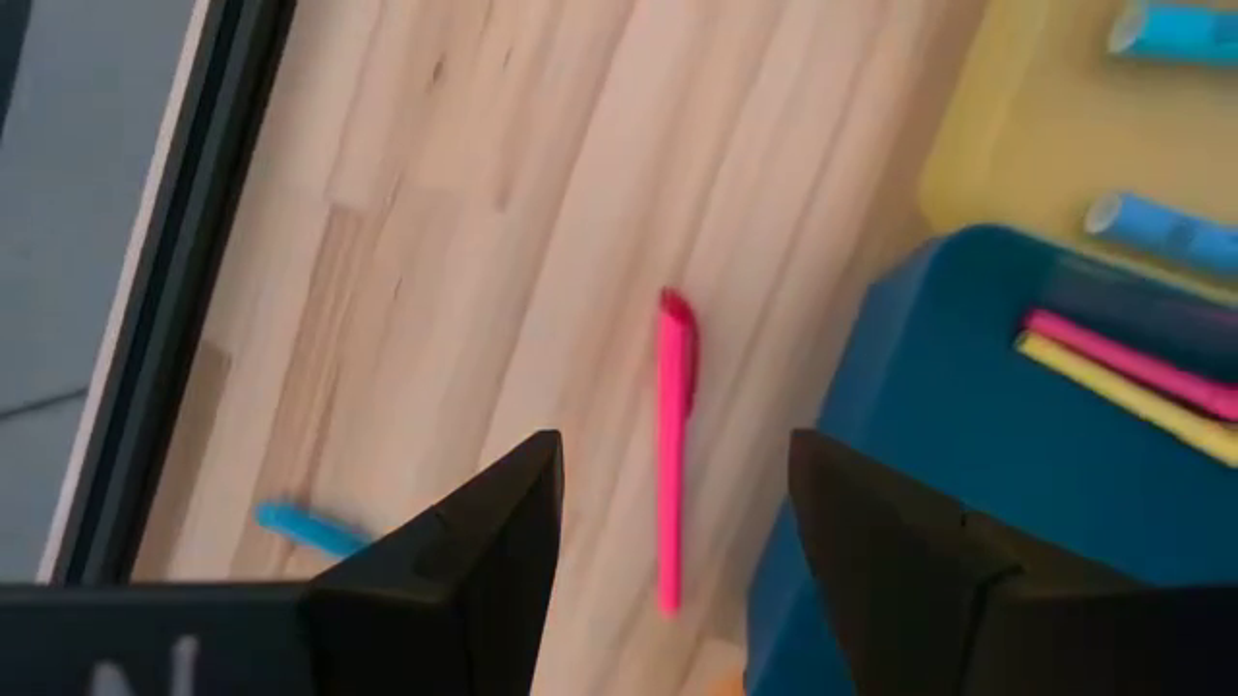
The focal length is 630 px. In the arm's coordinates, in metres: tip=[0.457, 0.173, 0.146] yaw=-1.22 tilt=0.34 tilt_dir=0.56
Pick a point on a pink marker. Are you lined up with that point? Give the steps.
Pink marker: at (672, 445)
Going straight down, the gripper lands at: (676, 394)
Gap right in the image ≈ -0.002 m
Gap up in the image ≈ -0.022 m
Image right, in the arm's axes = (cos(yaw), sin(yaw)) = (cos(-1.22), sin(-1.22)) = (0.344, -0.939)
Image up, in the arm's axes = (-sin(yaw), cos(yaw)) = (0.939, 0.344)
Move = gap right × image right + gap up × image up = -0.002 × (0.344, -0.939) + (-0.022) × (0.939, 0.344) = (-0.021, -0.006) m
New position = tip + move = (0.457, 0.173) + (-0.021, -0.006) = (0.436, 0.167) m
Distance to move = √((-0.021)² + (-0.006)²) = 0.022 m
Lined up (within 0.02 m)? 0.022 ≥ 0.02, so no
